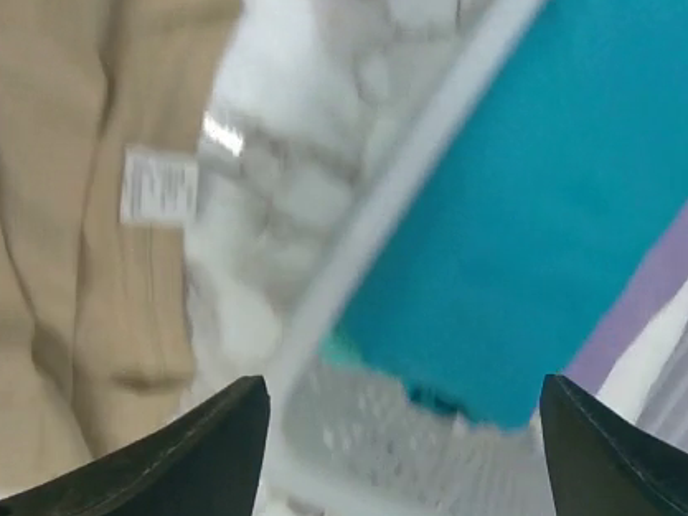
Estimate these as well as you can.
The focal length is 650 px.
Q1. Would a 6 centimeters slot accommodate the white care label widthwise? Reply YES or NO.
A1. YES

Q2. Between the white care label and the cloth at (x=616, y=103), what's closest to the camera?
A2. cloth

